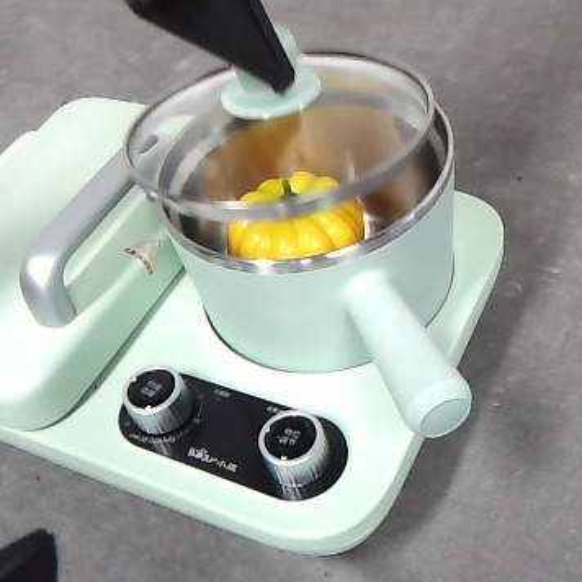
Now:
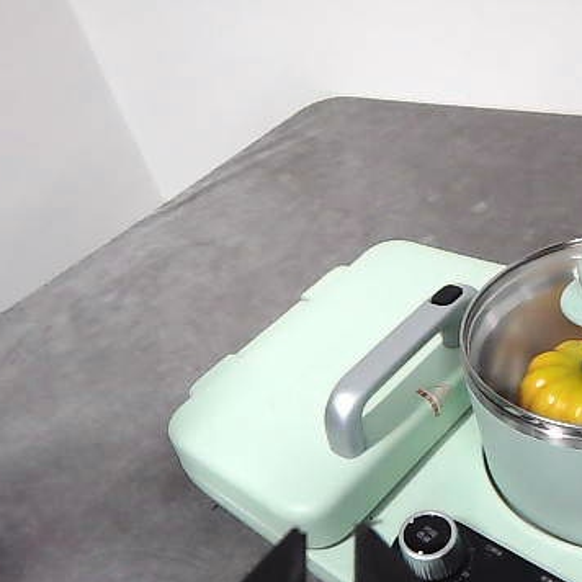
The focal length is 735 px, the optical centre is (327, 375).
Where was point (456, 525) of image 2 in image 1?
[182, 377]
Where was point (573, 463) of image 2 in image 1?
[278, 291]
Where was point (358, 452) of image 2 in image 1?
[68, 319]
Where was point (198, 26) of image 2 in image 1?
out of view
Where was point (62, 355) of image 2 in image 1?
out of view
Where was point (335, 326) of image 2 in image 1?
[29, 195]
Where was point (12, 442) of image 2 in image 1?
out of view
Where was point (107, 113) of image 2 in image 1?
out of view
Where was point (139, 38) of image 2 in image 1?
out of view
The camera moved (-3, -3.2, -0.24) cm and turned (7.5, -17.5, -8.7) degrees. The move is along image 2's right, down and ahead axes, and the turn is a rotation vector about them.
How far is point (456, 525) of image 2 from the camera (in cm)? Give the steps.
Same point in image 1: (182, 377)
Lens distortion: small
Corrected for the turn = (182, 377) rotated by (-7.5, 17.5, 8.7) degrees = (402, 469)
Disparity in y = 469 - 525 = -56 px
Pixels from centre = 469 - 375 = 94 px
Depth = (focal length × move down - pixels from centre × move ahead) / disparity = (735 × (-3.2) - 94 × (-0.24)) / (-56) = (-2352 - (-22.56)) / (-56) = -2329.44 / (-56) = 41.6 cm
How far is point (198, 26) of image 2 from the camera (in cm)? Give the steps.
Same point in image 1: out of view, so can't triangulate
Estimated depth ≈ 121.5 cm
